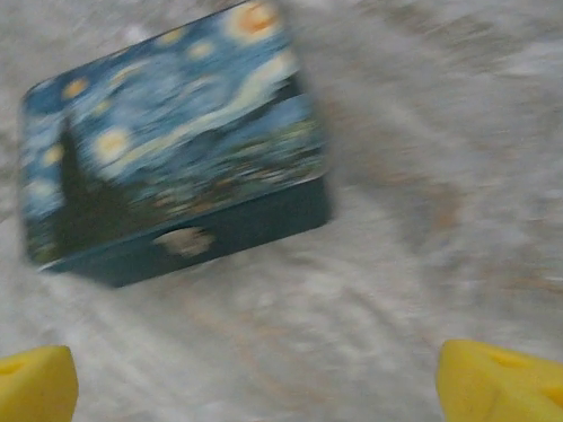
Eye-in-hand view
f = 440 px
From this vantage point, how far off is the spot at pixel (526, 210) in centimetres? Digits only. 26.3
How far is the spot at pixel (519, 105) located from the spot at pixel (485, 384) in centimetres? Digits only. 25.5
Checking: how far is the spot at pixel (485, 384) from my camera right now in centimetres? Digits only. 8.0
If I'm looking through this camera, how far away is the spot at pixel (311, 332) in centimetres? Digits only. 26.2
Tell me how far into the scene the spot at pixel (481, 269) sits, measured from the camera. (in centimetres) Digits only. 25.6
Is the spot at pixel (98, 350) in excess of 10 cm from the lens? (Y/N) Y
